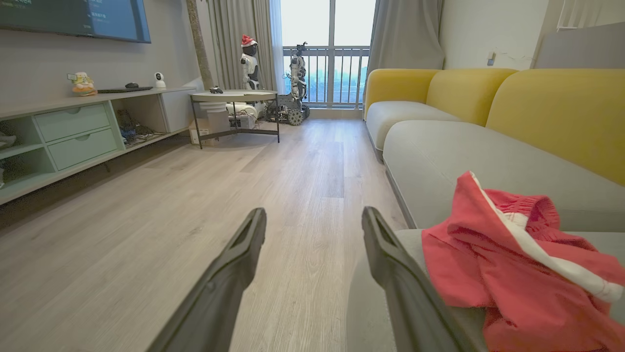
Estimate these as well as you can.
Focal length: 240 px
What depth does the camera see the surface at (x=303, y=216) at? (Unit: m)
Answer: 1.187
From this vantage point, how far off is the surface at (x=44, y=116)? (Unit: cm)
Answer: 115.1
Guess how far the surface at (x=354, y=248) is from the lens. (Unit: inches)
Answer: 38.3
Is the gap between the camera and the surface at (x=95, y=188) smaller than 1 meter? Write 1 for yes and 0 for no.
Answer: 0
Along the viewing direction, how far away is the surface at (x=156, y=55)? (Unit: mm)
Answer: 2332
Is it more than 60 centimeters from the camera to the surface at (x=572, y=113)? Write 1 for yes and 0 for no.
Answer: 1
